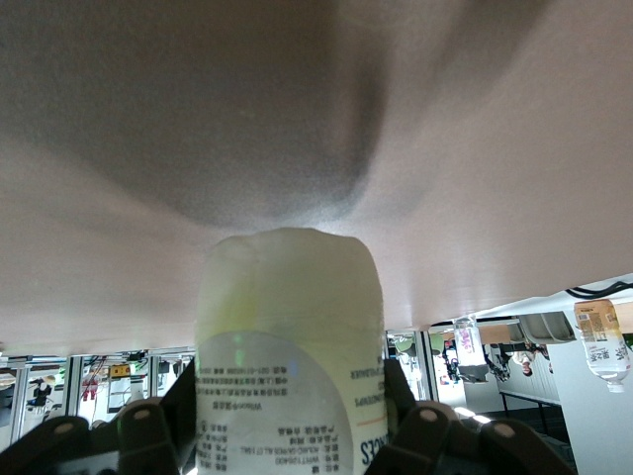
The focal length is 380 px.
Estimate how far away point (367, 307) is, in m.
0.13
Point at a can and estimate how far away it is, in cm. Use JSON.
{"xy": [289, 336], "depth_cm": 11.8}
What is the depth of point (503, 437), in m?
0.10
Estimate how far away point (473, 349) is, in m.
1.16
